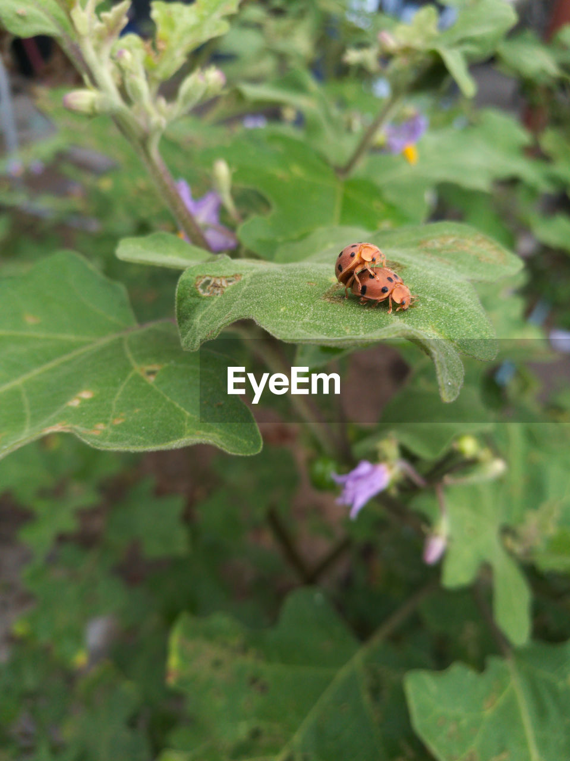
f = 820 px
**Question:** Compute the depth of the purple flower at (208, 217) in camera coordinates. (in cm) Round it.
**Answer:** Roughly 15 cm from the viewpoint.

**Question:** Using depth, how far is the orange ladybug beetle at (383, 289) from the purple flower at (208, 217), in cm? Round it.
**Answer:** About 6 cm, straight-line.

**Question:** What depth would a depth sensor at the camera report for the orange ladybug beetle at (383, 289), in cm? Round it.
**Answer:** It's about 10 cm away.

